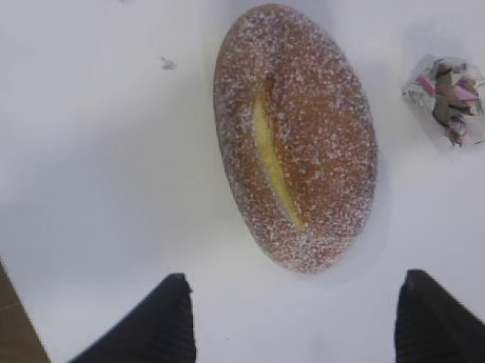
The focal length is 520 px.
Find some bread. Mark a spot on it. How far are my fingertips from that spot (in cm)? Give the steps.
Where the fingertips would meet: pixel (292, 286), depth ≈ 12.1 cm
Bread: pixel (294, 128), depth ≈ 18.7 cm
Forward = object depth − fingertip depth = 18.7 − 12.1 = 6.6 cm
Right of the fingertips ≈ 0.0 cm
Down from the fingertips ≈ -4.3 cm
Straight-line distance = √(forward² + right² + down²) = √(6.6² + 0.0² + (-4.3)²) = 7.9 cm
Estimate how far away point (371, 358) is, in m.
0.27
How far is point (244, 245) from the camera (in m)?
0.25
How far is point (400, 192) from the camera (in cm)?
26.8
